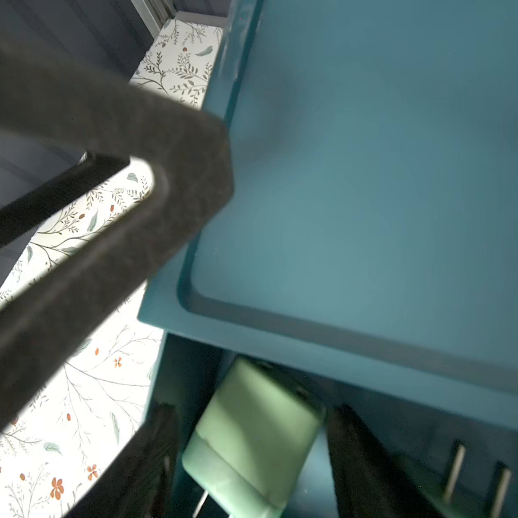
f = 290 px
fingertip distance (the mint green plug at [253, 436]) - 1.3 cm.
